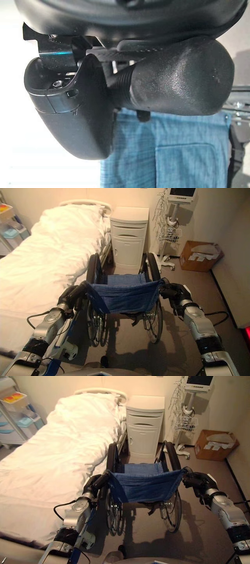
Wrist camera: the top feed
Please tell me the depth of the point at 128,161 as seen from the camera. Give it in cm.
17.9 cm
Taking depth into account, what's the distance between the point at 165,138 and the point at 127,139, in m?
0.078 m
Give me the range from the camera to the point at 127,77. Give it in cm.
7.9 cm
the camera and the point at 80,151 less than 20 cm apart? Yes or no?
yes
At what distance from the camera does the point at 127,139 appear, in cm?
17.9 cm
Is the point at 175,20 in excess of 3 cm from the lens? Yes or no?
yes
